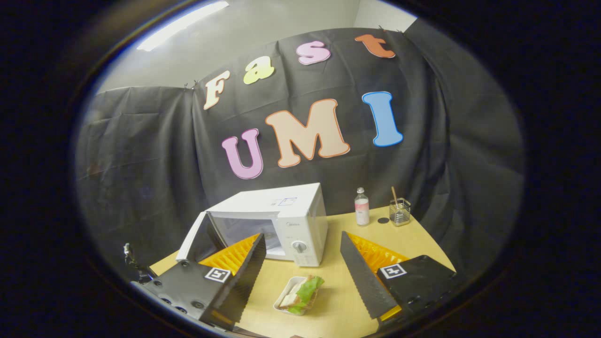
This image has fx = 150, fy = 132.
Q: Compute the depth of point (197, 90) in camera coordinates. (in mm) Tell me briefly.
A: Depth: 849 mm.
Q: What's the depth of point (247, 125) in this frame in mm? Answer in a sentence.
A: The depth is 779 mm.
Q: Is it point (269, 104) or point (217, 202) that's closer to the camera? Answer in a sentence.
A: Point (269, 104) is nearer the lens.
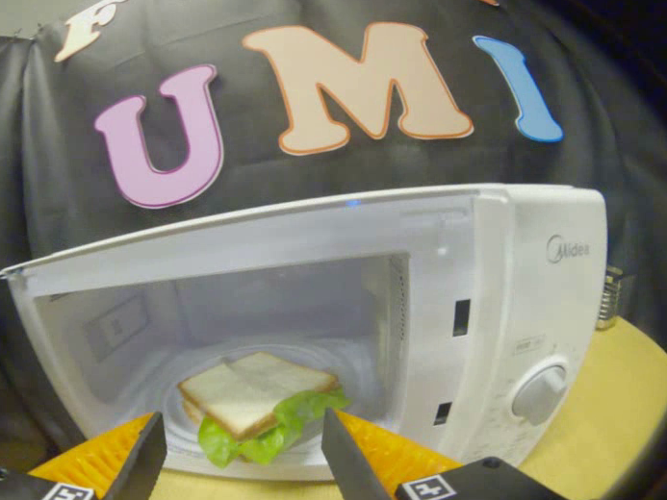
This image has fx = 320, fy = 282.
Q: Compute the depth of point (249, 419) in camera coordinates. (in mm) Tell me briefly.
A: Depth: 212 mm.
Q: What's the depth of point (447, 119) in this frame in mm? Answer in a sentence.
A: The depth is 495 mm.
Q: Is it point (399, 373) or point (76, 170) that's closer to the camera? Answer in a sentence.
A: Point (399, 373) is nearer the lens.
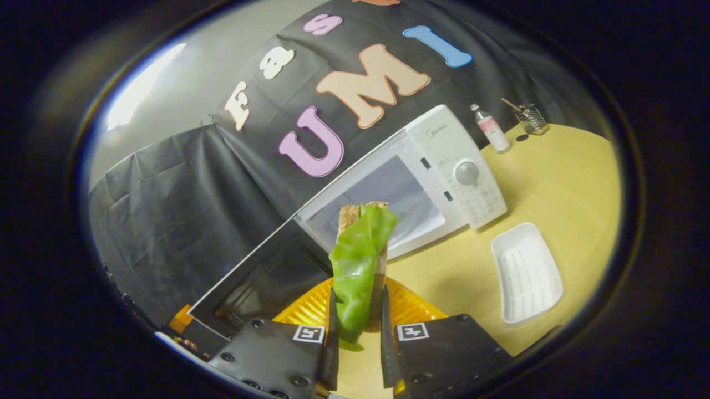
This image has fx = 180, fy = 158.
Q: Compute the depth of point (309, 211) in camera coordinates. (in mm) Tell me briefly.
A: Depth: 399 mm.
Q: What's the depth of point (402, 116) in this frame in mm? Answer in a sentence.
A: The depth is 561 mm.
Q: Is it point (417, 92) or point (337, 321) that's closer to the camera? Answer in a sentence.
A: Point (337, 321) is nearer the lens.
